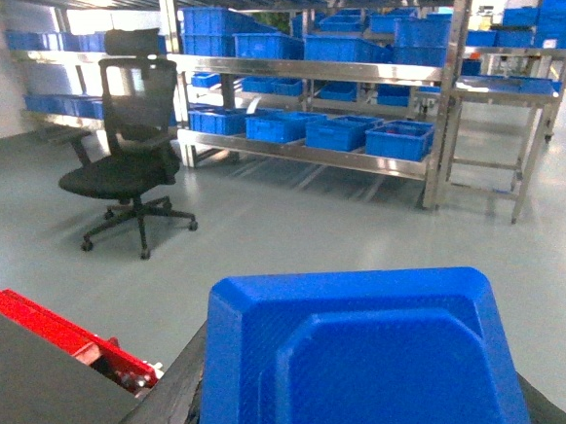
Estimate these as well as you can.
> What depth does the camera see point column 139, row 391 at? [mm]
about 480 millimeters
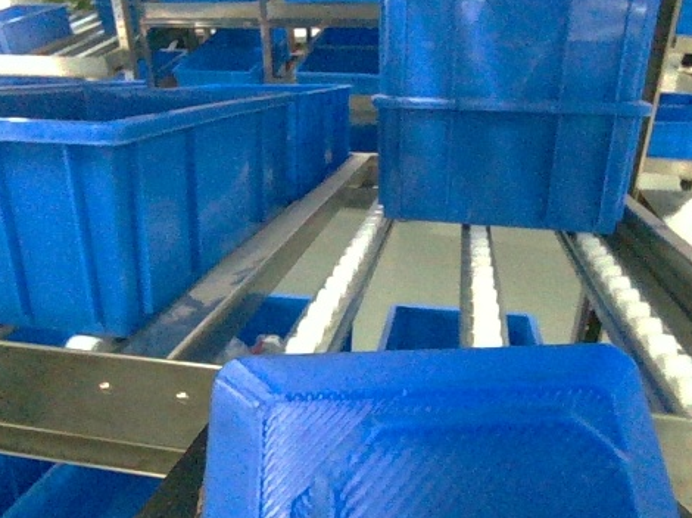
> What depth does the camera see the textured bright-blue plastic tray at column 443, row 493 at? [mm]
about 61 millimeters
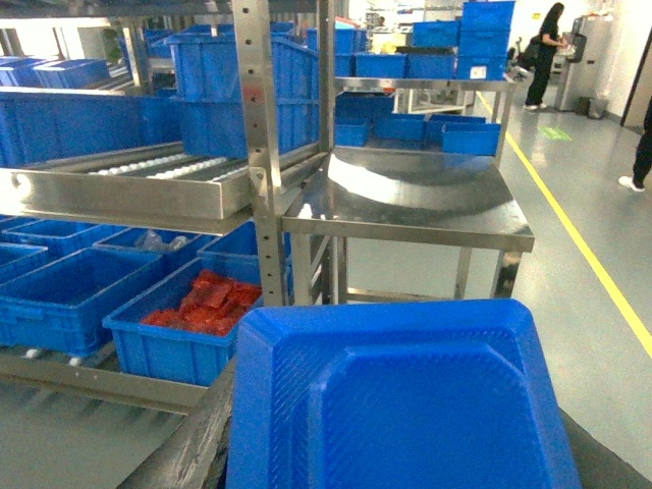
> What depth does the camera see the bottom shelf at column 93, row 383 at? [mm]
about 1098 millimeters
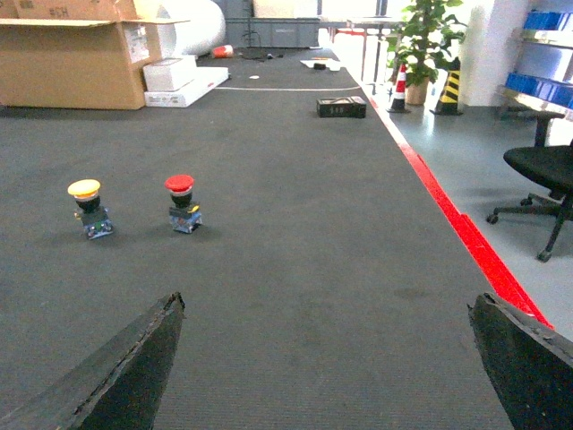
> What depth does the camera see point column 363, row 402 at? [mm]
about 311 millimeters
